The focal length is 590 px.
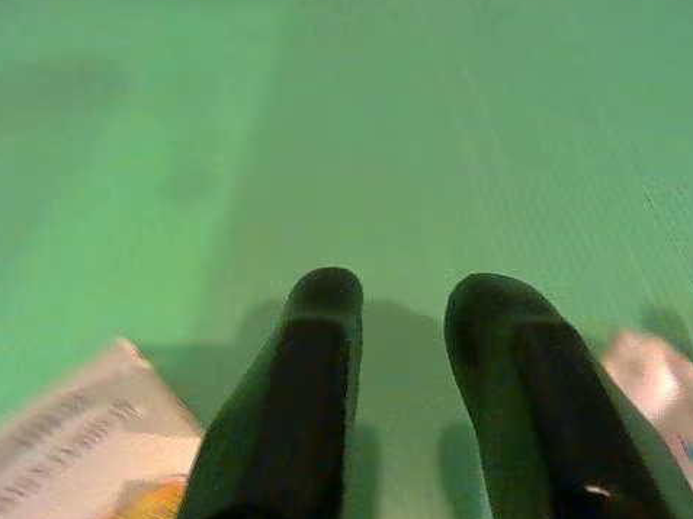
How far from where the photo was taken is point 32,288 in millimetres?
181

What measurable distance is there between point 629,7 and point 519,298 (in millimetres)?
214

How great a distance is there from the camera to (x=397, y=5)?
251 mm

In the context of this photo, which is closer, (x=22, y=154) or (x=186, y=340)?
(x=186, y=340)

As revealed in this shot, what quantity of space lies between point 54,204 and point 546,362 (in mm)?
178

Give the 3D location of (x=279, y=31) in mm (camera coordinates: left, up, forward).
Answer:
(27, 94, 243)

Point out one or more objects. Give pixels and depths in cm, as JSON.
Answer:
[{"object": "white card", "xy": [60, 480], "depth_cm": 14.5}]

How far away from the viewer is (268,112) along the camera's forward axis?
0.217 m

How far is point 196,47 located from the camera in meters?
0.240

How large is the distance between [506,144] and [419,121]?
0.032 meters

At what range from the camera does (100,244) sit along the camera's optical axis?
0.188 m

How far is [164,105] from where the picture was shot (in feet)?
0.728

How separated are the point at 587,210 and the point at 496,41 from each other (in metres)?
0.088

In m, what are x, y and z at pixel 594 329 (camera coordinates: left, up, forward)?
(-0.069, -0.020, 0.163)

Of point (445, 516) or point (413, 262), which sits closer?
point (445, 516)

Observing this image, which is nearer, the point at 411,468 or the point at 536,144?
the point at 411,468

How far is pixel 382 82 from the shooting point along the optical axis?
8.81 inches

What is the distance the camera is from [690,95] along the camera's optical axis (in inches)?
8.41
